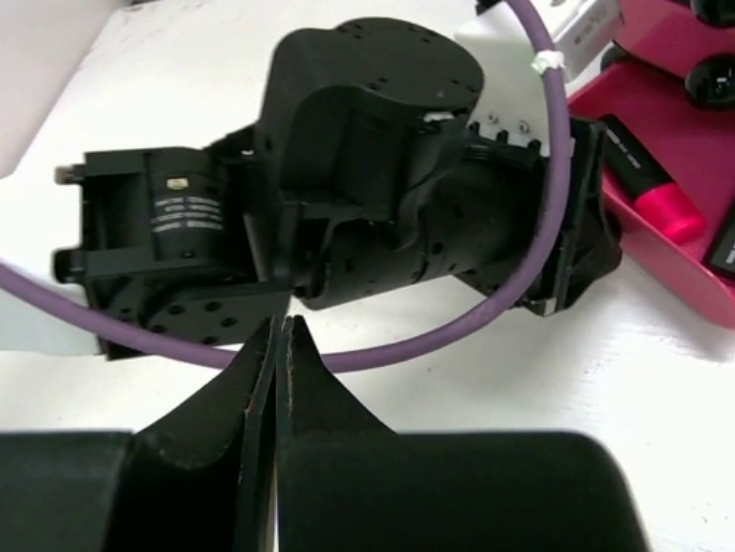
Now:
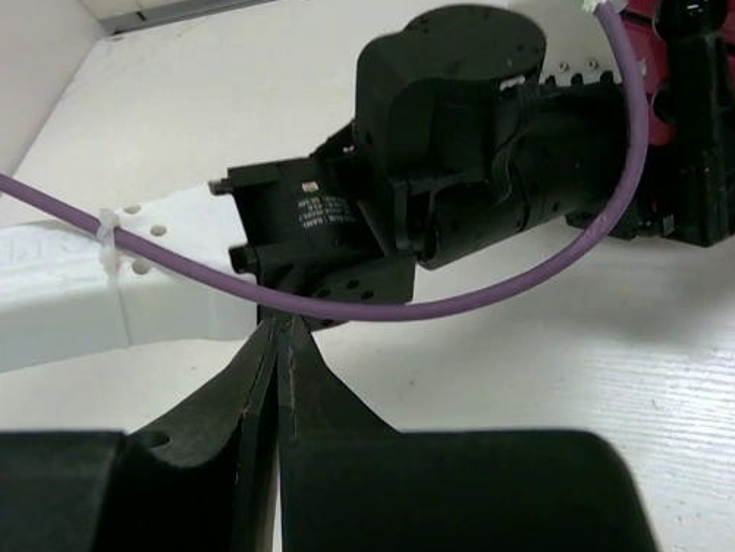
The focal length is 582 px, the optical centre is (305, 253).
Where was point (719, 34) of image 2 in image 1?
moved
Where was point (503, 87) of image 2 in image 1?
moved
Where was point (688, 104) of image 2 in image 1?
moved
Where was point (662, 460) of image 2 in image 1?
[688, 464]
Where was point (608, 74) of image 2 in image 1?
moved
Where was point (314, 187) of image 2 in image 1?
moved
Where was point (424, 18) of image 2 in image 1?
moved
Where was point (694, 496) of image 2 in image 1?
[722, 504]
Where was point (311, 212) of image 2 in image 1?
moved
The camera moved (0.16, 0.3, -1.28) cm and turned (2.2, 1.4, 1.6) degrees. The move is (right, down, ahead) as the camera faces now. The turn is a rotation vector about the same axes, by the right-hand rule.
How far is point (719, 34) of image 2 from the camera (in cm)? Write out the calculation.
In image 1: it moved, so can't triangulate
Estimated depth ≈ 25.1 cm
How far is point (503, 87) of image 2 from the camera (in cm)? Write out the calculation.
In image 1: it moved, so can't triangulate
Estimated depth ≈ 20.6 cm
